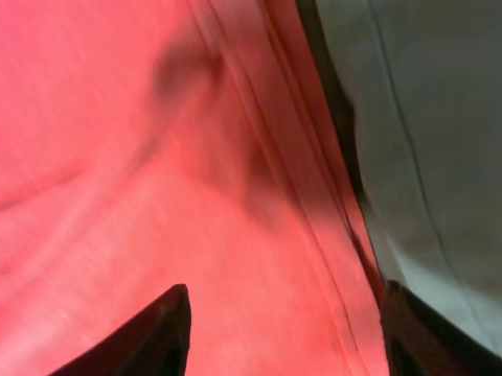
<question>Please estimate the fingertips' distance from the khaki garment at (x=496, y=137). Answer in centimeters.</question>
<answer>9.0 cm</answer>
